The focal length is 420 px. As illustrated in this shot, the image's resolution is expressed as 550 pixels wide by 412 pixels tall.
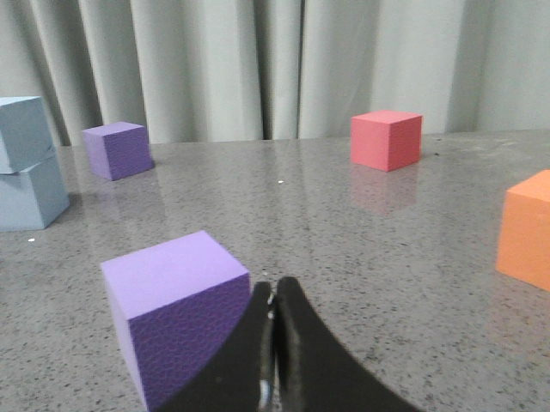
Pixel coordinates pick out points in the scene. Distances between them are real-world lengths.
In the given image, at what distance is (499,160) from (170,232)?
0.405m

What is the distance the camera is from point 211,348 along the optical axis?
0.697ft

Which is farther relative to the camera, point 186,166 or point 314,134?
point 314,134

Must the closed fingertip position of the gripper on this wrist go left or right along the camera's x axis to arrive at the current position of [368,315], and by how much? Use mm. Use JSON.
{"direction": "right", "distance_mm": 58}

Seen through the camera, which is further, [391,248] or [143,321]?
[391,248]

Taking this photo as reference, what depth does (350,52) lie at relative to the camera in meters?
0.662

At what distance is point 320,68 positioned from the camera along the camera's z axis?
0.651 metres

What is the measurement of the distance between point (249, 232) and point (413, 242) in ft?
0.468

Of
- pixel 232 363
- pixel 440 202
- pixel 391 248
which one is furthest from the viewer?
pixel 440 202

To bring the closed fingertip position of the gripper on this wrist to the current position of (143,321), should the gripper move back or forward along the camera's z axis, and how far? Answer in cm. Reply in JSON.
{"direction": "forward", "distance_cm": 7.2}

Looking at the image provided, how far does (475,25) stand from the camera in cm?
62.4

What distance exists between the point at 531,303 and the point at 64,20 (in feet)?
2.440

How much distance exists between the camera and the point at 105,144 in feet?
1.742

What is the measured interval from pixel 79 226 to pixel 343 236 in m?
0.261

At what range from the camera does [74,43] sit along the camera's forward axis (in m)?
0.710

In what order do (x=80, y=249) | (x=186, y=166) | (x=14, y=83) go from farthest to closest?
1. (x=14, y=83)
2. (x=186, y=166)
3. (x=80, y=249)

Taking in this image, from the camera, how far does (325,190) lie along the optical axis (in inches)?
18.63

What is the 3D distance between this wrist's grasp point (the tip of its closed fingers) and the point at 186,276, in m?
0.106

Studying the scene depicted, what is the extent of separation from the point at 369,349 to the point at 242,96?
1.702ft

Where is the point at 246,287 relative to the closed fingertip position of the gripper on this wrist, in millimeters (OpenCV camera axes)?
(-16, 15, 97)

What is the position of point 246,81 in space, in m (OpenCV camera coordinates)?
(-0.042, -0.184, 0.678)

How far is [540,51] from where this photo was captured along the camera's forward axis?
0.625 meters

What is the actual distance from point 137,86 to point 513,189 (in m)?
0.628

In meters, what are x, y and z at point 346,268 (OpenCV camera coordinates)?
(0.056, 0.055, 0.321)

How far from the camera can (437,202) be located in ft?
1.382

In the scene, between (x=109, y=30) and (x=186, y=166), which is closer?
(x=186, y=166)

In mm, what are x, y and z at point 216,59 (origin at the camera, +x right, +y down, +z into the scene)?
(-89, -218, 677)
